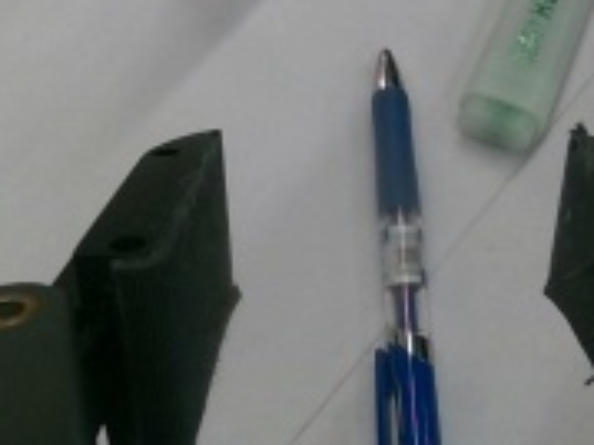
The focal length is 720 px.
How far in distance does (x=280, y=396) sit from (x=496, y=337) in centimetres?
5.8

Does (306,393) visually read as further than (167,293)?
Yes

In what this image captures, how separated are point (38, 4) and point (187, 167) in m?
0.168

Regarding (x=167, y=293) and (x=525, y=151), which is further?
(x=525, y=151)

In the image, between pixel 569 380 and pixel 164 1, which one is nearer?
pixel 569 380

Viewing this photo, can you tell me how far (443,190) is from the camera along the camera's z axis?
0.670 feet

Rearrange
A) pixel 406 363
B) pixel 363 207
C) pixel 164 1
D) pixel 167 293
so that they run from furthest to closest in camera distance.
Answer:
pixel 164 1, pixel 363 207, pixel 406 363, pixel 167 293

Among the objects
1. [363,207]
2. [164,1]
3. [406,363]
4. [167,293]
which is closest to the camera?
[167,293]

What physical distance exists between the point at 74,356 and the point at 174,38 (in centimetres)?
17.6

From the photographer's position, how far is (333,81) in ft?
0.730

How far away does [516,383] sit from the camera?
18.0 centimetres

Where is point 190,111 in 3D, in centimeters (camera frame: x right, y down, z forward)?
(-3.1, -3.3, 22.2)

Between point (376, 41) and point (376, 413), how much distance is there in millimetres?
115

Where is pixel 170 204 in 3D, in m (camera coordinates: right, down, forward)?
(-0.016, -0.002, 0.092)

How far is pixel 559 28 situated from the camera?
0.686 feet

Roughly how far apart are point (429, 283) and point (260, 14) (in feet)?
0.341

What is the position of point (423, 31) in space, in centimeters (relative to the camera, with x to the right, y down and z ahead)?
(4.0, -6.0, 22.8)

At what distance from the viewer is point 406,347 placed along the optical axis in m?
0.181

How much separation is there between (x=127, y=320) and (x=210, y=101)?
149mm

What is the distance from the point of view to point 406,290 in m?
0.185

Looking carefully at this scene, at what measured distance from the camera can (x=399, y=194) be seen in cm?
19.4

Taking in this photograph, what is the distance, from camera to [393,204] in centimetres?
19.4

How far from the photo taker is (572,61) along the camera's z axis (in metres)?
0.219
